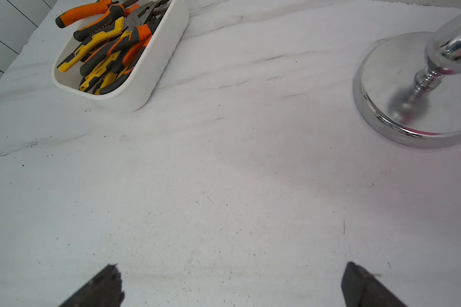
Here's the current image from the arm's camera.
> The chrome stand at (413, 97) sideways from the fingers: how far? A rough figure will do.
22cm right
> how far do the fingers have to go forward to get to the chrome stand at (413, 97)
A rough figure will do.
21cm
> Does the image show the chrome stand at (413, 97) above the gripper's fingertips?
yes
